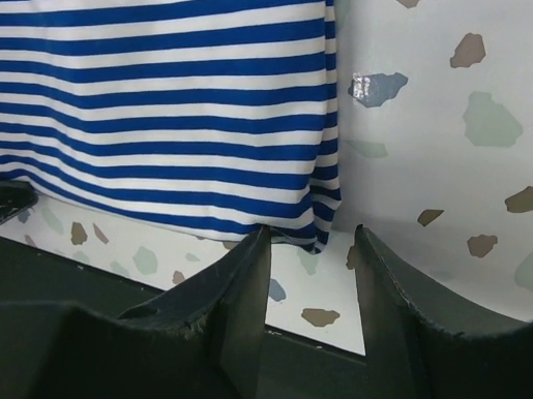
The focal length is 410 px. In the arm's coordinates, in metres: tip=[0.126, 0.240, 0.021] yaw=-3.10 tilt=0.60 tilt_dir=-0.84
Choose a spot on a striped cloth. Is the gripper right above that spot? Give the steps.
Striped cloth: at (156, 87)
Spot straight below the gripper: (313, 236)
Gap right in the picture ≈ -0.062 m
Gap up in the picture ≈ 0.051 m
Picture right, in the arm's axes = (cos(yaw), sin(yaw)) = (cos(-3.10), sin(-3.10)) = (-0.999, -0.042)
Picture up, in the arm's axes = (-sin(yaw), cos(yaw)) = (0.042, -0.999)
Move = gap right × picture right + gap up × picture up = -0.062 × (-0.999, -0.042) + 0.051 × (0.042, -0.999) = (0.064, -0.048) m
Target = tip + move = (0.126, 0.240) + (0.064, -0.048) = (0.190, 0.192) m
Distance to move = √(0.064² + (-0.048)²) = 0.080 m
Lined up (within 0.02 m)? 0.080 ≥ 0.02, so no
